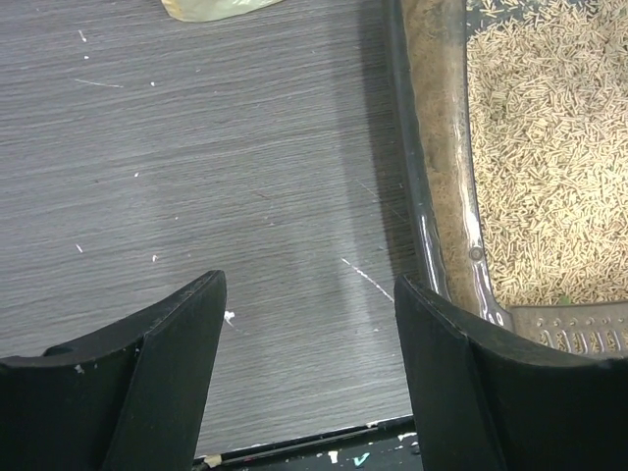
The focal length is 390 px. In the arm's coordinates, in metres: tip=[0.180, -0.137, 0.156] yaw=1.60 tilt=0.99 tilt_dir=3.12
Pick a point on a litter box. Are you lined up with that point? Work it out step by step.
Litter box: pixel (437, 28)
Where the gripper would land, going straight down: (296, 280)
Error right in the picture ≈ 0.073 m
Error up in the picture ≈ 0.141 m
Picture right, in the arm's axes = (cos(yaw), sin(yaw)) = (cos(1.60), sin(1.60)) = (-0.029, 1.000)
Picture up, in the arm's axes = (-sin(yaw), cos(yaw)) = (-1.000, -0.029)
Move = error right × picture right + error up × picture up = 0.073 × (-0.029, 1.000) + 0.141 × (-1.000, -0.029) = (-0.143, 0.069) m
New position = tip + move = (0.180, -0.137) + (-0.143, 0.069) = (0.037, -0.068) m
Length of the move = √((-0.143)² + 0.069²) = 0.159 m
Lined up (within 0.02 m)? 0.159 ≥ 0.02, so no
